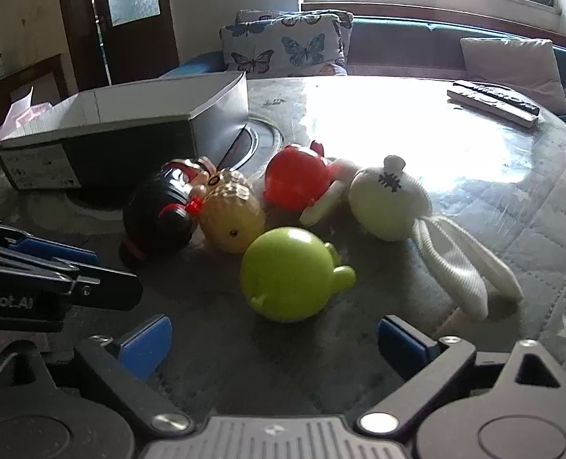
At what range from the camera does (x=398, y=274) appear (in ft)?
0.705

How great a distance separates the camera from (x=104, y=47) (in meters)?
2.190

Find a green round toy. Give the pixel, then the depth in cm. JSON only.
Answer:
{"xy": [285, 275], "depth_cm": 16.7}

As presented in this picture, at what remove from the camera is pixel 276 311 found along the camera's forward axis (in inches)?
6.67

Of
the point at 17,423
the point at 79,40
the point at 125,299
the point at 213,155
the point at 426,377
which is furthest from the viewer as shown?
the point at 79,40

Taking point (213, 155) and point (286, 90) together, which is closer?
point (213, 155)

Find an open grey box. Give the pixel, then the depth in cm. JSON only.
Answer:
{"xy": [121, 131], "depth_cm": 28.9}

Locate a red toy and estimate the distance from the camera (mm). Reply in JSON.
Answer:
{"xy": [296, 184], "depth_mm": 251}

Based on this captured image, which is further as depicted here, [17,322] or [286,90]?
[286,90]

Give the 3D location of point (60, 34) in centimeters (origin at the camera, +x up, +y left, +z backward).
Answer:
(139.7, 156.3, -188.6)

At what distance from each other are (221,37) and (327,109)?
1.448 m

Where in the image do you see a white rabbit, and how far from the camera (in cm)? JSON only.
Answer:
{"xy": [392, 205], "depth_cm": 21.0}

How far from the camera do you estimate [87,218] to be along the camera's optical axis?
0.986ft

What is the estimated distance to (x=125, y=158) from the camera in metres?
0.308

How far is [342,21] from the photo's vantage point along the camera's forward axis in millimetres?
1528

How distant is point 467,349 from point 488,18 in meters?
2.573

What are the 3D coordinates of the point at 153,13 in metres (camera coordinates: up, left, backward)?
(1.571, 0.921, -2.117)

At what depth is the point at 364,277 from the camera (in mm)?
215

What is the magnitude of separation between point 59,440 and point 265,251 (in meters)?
0.135

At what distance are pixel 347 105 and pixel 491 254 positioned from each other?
367 mm

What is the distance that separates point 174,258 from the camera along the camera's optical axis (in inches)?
9.54

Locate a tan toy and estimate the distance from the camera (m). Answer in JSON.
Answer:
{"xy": [234, 213], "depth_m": 0.217}

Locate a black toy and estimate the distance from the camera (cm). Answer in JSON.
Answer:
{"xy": [159, 217], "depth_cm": 20.7}
